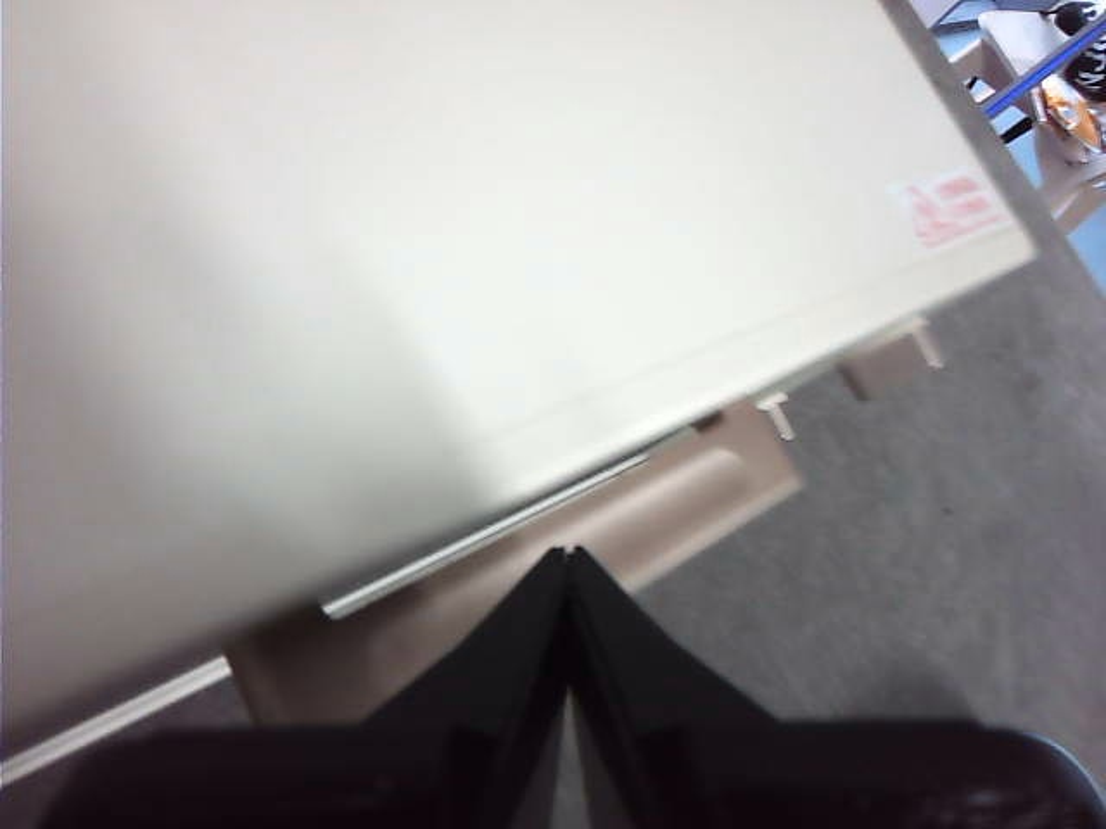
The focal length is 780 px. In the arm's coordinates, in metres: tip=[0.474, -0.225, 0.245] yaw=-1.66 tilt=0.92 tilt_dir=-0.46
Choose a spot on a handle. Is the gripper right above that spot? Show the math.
Handle: pixel (481, 588)
Spot straight below the gripper: (524, 629)
Gap right in the image ≈ -0.004 m
Gap up in the image ≈ 0.010 m
Image right, in the arm's axes = (cos(yaw), sin(yaw)) = (cos(-1.66), sin(-1.66)) = (-0.089, -0.996)
Image up, in the arm's axes = (-sin(yaw), cos(yaw)) = (0.996, -0.089)
Move = gap right × image right + gap up × image up = -0.004 × (-0.089, -0.996) + 0.010 × (0.996, -0.089) = (0.010, 0.003) m
Target = tip + move = (0.474, -0.225) + (0.010, 0.003) = (0.484, -0.222) m
Distance to move = √(0.010² + 0.003²) = 0.010 m
Lined up (within 0.02 m)? 0.010 < 0.02, so yes
